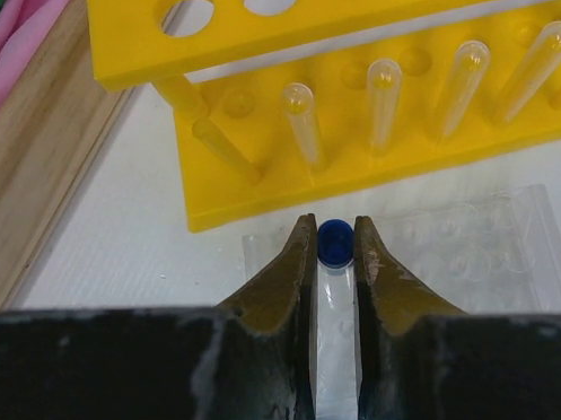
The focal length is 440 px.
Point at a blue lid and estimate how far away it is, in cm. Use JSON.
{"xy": [335, 232], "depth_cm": 13.5}
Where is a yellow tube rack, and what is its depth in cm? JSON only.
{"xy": [245, 167], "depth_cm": 19.9}
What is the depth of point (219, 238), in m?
0.22
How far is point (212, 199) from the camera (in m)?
0.22
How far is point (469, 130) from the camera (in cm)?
22.1
